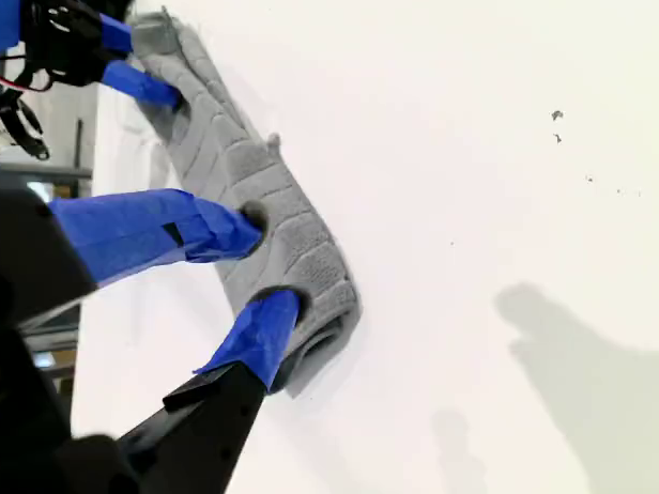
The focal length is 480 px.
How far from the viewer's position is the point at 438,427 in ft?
0.77

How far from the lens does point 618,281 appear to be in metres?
0.17

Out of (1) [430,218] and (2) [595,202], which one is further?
(1) [430,218]

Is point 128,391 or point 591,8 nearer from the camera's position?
point 591,8

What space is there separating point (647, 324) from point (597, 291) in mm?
19

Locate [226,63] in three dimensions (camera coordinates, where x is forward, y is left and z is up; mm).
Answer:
(400, 85, 151)

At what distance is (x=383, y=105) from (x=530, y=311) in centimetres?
13.1

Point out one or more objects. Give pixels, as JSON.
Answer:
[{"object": "towel", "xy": [263, 173]}]

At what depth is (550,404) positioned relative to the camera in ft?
0.63

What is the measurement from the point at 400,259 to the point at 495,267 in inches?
2.17

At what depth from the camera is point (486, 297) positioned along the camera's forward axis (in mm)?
213

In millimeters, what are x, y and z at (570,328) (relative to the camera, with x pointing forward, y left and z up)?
(185, -92, -31)

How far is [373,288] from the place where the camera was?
26.7 centimetres

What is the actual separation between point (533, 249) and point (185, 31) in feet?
1.28

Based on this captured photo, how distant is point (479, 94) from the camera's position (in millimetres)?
213

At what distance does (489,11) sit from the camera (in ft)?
0.68

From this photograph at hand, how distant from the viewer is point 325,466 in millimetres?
305

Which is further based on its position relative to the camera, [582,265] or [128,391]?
[128,391]
